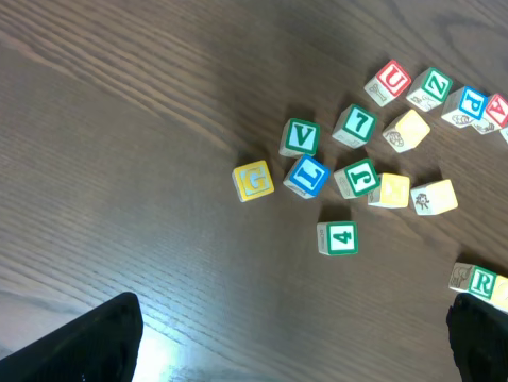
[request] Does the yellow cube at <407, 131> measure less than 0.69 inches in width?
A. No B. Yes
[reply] A
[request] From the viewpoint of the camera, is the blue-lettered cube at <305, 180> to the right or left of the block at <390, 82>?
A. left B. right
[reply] A
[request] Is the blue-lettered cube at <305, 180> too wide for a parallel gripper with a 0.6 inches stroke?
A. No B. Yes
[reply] B
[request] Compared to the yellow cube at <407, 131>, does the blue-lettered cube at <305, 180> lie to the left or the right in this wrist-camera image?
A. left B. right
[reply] A
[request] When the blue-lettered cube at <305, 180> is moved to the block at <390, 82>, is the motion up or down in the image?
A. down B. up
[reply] B
